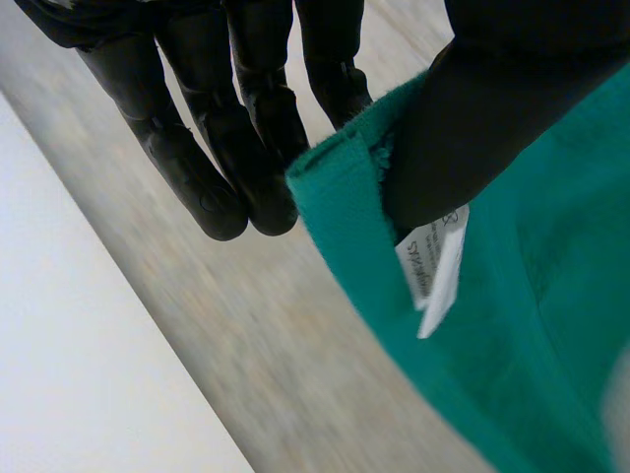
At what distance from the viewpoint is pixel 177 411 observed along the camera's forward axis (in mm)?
545

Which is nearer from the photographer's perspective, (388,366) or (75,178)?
(388,366)

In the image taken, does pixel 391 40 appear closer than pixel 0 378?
No

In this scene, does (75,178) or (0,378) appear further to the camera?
(75,178)

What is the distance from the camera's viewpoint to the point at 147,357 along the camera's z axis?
57.7 cm

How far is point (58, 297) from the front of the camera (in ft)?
1.79

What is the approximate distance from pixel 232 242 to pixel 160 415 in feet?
0.85

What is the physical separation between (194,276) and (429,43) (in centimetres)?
50.4

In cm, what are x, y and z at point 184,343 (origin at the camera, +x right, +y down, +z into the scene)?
(-20.0, 15.8, 58.7)

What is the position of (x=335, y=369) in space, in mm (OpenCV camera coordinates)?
(26, 178, 532)

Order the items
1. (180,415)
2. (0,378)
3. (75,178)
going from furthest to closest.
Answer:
(75,178) > (180,415) > (0,378)

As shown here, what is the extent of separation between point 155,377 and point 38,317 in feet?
0.57

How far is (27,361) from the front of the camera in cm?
46.8

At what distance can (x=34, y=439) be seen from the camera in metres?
0.43

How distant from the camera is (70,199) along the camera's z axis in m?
0.68

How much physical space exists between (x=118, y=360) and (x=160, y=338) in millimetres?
75

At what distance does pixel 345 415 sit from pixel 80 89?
72.5cm

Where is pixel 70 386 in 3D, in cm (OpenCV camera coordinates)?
(-31.1, 18.6, 48.5)

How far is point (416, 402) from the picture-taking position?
1.672 ft

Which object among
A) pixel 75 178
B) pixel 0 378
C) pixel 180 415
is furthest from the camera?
pixel 75 178

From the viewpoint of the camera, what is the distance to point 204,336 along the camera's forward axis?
58.2cm

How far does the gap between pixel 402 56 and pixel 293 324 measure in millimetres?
432

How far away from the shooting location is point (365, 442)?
0.51m
